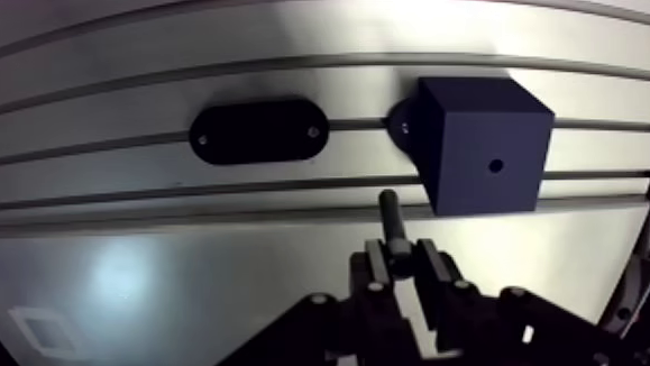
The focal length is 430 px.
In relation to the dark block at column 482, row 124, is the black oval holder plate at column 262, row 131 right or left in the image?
left
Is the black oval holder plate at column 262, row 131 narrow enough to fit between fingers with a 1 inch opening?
no
